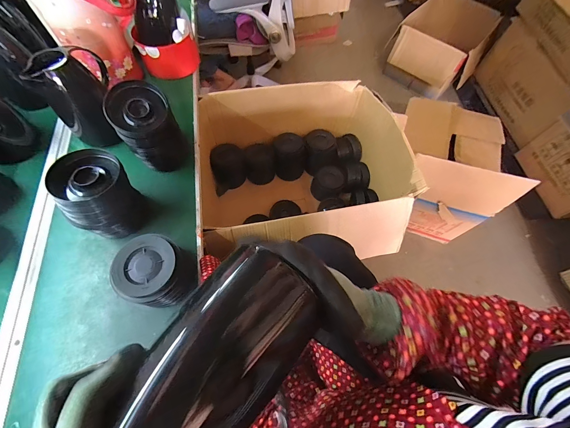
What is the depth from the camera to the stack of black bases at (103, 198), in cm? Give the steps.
Edge pixels: (68, 153), (126, 237)
Physical span across the line of sight ≈ 21.4 cm
Apparent span = √((126 - 68)² + (237 - 153)²) = 102 px
Focal length ≈ 260 px
Distance from the camera = focal length × physical span / apparent span = 260 × 21.4 / 102 = 54.5 cm
